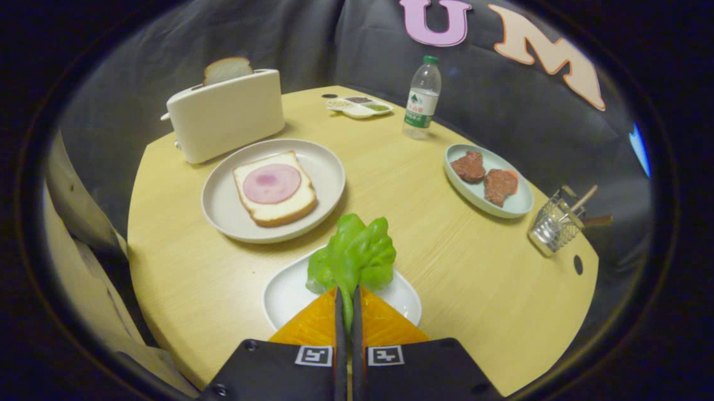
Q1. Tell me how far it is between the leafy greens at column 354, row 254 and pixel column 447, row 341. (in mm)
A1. 104 millimeters.

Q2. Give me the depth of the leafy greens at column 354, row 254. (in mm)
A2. 154 millimeters.

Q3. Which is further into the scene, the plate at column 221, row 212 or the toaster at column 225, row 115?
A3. The toaster.

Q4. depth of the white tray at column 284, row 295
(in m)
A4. 0.181 meters.

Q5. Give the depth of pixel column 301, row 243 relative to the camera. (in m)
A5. 0.230 meters.

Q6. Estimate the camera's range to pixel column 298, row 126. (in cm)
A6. 42.2 centimeters.

